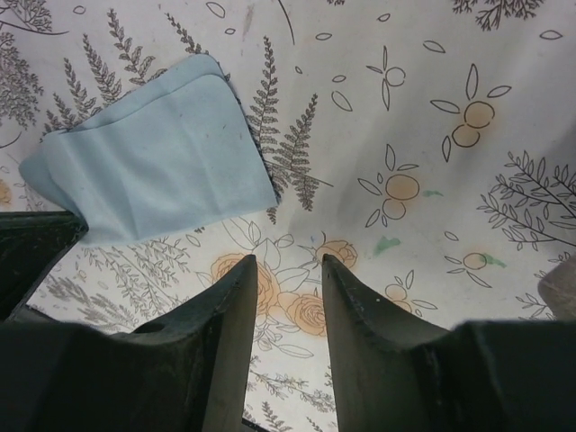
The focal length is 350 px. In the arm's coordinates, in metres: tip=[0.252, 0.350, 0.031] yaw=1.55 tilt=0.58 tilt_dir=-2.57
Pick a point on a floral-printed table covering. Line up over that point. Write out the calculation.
Floral-printed table covering: pixel (412, 123)
Going straight down, the gripper lands at: (302, 244)
Gap right in the picture ≈ 0.043 m
Gap up in the picture ≈ 0.058 m
Picture right, in the arm's axes = (cos(yaw), sin(yaw)) = (cos(1.55), sin(1.55)) = (0.021, 1.000)
Picture up, in the arm's axes = (-sin(yaw), cos(yaw)) = (-1.000, 0.021)
Move = gap right × picture right + gap up × picture up = 0.043 × (0.021, 1.000) + 0.058 × (-1.000, 0.021) = (-0.057, 0.044) m
Target = tip + move = (0.252, 0.350) + (-0.057, 0.044) = (0.195, 0.394) m
Distance to move = √((-0.057)² + 0.044²) = 0.072 m
Lined up before the move (within 0.02 m)? 0.072 ≥ 0.02, so no
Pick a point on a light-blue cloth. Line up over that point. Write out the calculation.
Light-blue cloth: pixel (165, 162)
Going straight down, the gripper lands at: (302, 244)
Gap right in the picture ≈ -0.070 m
Gap up in the picture ≈ 0.035 m
Picture right, in the arm's axes = (cos(yaw), sin(yaw)) = (cos(1.55), sin(1.55)) = (0.021, 1.000)
Picture up, in the arm's axes = (-sin(yaw), cos(yaw)) = (-1.000, 0.021)
Move = gap right × picture right + gap up × picture up = -0.070 × (0.021, 1.000) + 0.035 × (-1.000, 0.021) = (-0.036, -0.069) m
Target = tip + move = (0.252, 0.350) + (-0.036, -0.069) = (0.216, 0.281) m
Distance to move = √((-0.036)² + (-0.069)²) = 0.078 m
Lined up before the move (within 0.02 m)? 0.078 ≥ 0.02, so no
